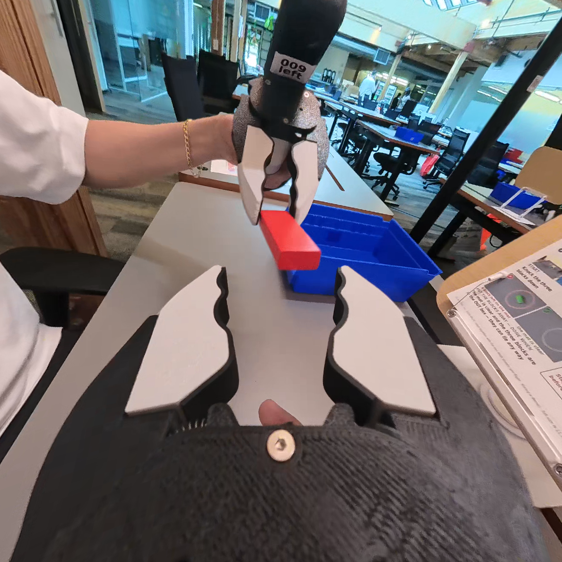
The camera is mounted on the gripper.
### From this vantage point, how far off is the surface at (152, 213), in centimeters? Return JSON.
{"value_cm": 184.0}

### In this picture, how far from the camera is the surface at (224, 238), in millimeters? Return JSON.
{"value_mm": 546}

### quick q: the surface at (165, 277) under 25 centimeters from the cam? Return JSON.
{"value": false}

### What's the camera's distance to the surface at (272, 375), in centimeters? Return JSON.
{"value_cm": 33.2}

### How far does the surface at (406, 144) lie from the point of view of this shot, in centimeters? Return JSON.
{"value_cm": 283.2}

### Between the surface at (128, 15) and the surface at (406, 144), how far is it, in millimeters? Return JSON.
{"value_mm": 4787}

